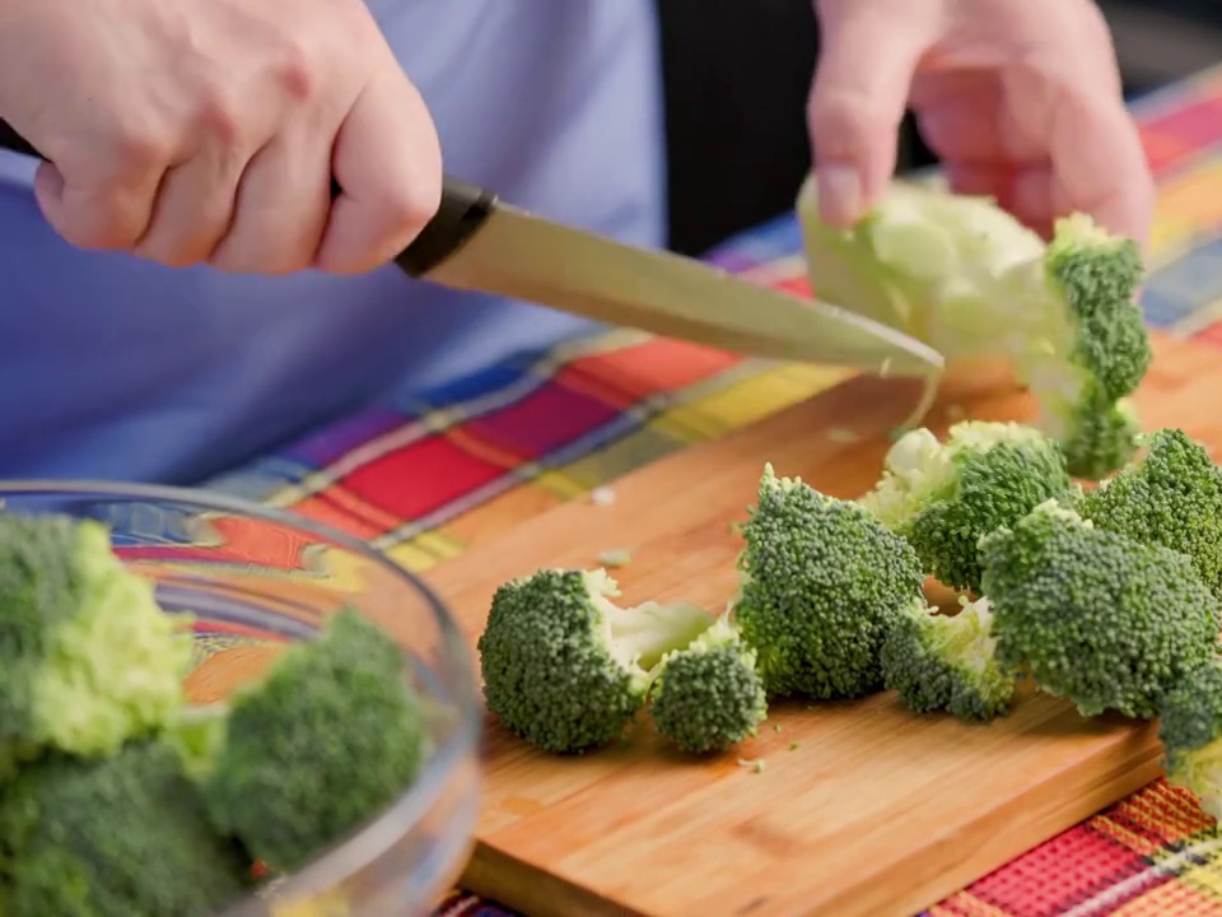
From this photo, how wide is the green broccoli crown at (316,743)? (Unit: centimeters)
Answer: 6
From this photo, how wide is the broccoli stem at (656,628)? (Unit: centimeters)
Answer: 2
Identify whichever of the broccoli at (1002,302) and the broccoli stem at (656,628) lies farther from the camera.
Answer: broccoli
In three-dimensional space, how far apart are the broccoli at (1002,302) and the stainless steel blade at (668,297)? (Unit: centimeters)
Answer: 12
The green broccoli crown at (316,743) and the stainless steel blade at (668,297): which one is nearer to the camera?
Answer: green broccoli crown
